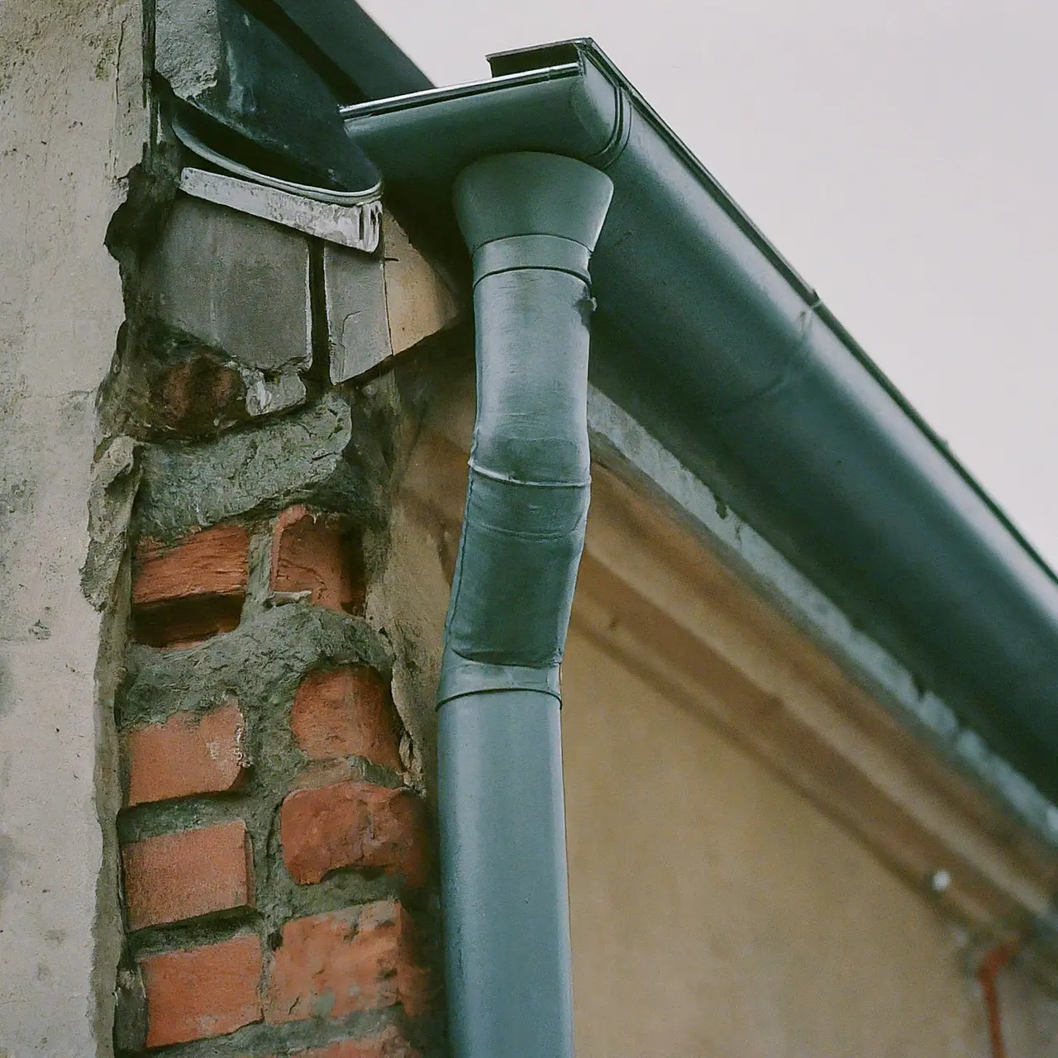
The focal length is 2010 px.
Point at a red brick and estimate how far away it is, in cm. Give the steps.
Pixel: (345, 966)
Endpoints: (267, 987), (412, 949)
Span in pixels = sqrt((412 - 267)**2 + (987 - 949)**2) = 150 px
Real span ~ 11.5 cm
Depth = focal length * real span / span in pixels = 2010 * 11.5 / 150 = 154.1 cm
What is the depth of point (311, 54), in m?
1.950
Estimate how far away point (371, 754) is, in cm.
160.8
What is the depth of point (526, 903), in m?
1.536
